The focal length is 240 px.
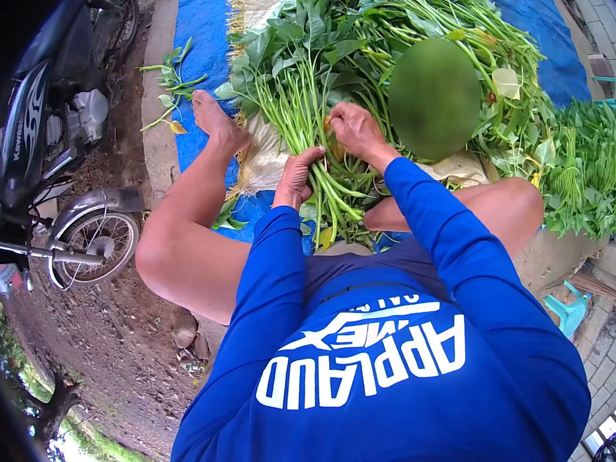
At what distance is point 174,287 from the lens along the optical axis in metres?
0.317

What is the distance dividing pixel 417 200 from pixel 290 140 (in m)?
0.300

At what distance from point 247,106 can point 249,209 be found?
0.307m

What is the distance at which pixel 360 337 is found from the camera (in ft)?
0.880

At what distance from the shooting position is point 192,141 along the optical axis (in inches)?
25.49

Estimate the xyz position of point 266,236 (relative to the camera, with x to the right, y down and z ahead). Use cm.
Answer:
(-7.1, 1.0, 40.2)

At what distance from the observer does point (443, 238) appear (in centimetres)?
30.1

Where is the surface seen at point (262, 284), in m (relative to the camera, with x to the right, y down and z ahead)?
(-0.066, 0.076, 0.332)

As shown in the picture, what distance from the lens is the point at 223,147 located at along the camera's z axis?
539mm

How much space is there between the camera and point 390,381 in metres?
0.166

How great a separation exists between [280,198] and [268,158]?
24.2cm

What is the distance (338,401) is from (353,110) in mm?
446

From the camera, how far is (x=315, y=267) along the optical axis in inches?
18.75

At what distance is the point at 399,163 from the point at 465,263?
19.5cm

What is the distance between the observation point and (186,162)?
66.7cm

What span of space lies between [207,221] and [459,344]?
420 mm

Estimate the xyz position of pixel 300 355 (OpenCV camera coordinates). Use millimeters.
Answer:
(-12, 138, 239)

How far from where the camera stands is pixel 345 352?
0.235 m
